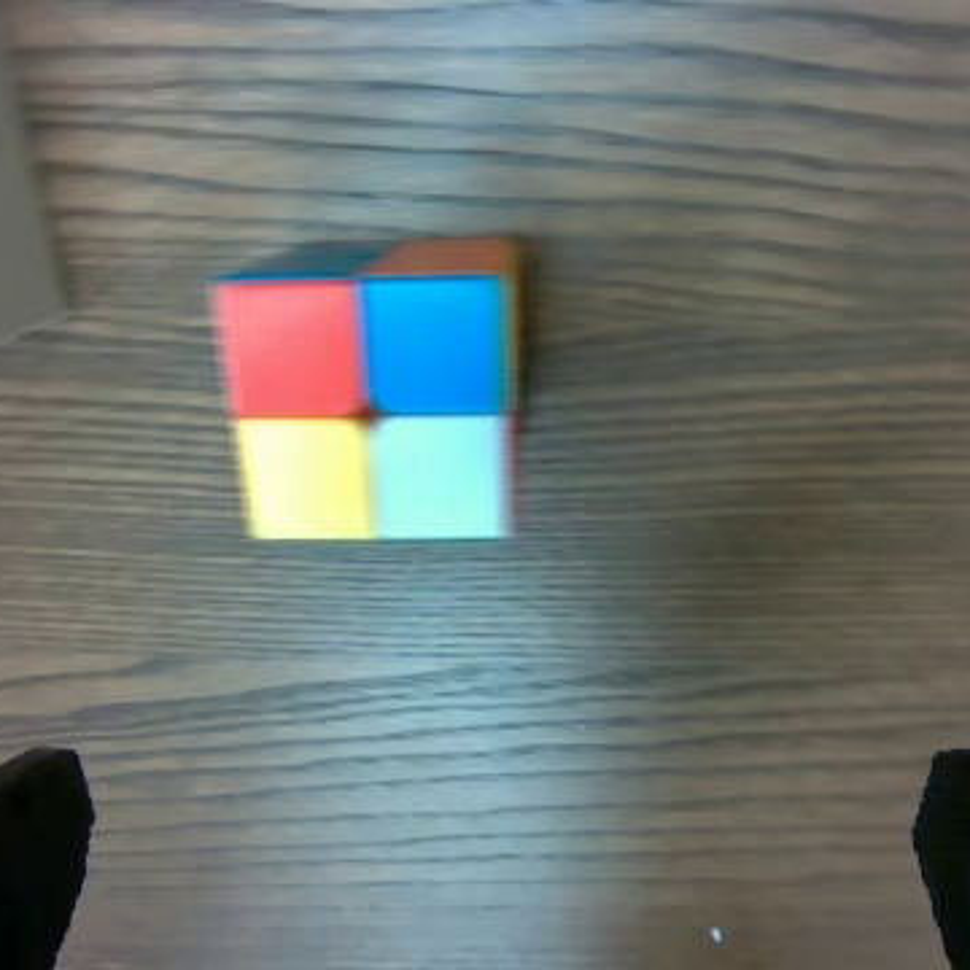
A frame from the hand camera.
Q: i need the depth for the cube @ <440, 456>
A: The camera is 158 mm from the cube @ <440, 456>.
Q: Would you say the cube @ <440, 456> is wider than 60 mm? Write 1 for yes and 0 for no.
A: 0
